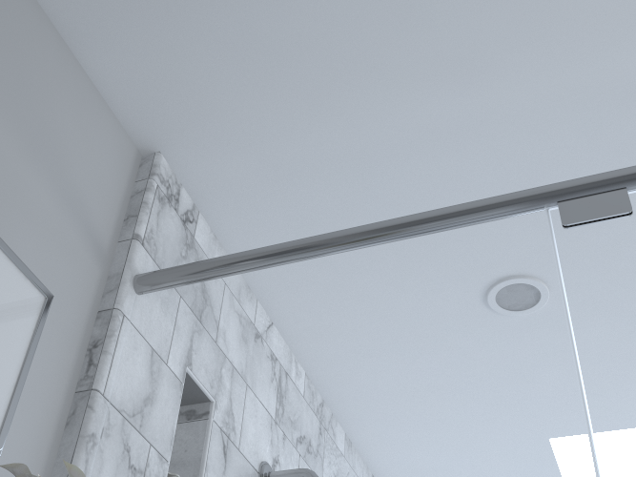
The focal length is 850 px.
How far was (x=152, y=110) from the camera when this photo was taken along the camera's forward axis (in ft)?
5.33

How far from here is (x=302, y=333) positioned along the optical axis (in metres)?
6.03

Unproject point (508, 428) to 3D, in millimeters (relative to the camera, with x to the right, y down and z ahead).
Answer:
(1239, 1238, 5575)

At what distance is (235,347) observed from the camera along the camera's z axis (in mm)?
5830

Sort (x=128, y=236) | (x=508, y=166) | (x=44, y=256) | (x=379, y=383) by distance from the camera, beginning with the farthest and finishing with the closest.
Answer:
1. (x=379, y=383)
2. (x=508, y=166)
3. (x=128, y=236)
4. (x=44, y=256)

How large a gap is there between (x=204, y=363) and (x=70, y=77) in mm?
4316

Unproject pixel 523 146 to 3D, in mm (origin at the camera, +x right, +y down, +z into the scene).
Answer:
(397, -178, 1649)

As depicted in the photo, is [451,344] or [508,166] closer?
[508,166]

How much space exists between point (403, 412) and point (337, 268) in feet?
3.60

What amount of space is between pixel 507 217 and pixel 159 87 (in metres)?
4.01

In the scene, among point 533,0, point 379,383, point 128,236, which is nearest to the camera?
point 533,0

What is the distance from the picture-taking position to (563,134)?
1624 millimetres

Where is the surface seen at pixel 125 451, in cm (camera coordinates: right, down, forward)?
(-117, 129, 510)

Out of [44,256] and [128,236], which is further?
[128,236]

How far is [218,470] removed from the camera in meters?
5.19

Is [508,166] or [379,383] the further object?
[379,383]

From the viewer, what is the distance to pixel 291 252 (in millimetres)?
1401

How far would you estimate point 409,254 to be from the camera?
233 inches

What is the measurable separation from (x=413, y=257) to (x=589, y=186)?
465 cm

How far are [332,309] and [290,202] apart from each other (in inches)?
167

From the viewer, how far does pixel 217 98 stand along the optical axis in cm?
160

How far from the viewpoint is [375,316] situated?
19.4ft

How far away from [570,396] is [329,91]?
4.37 m
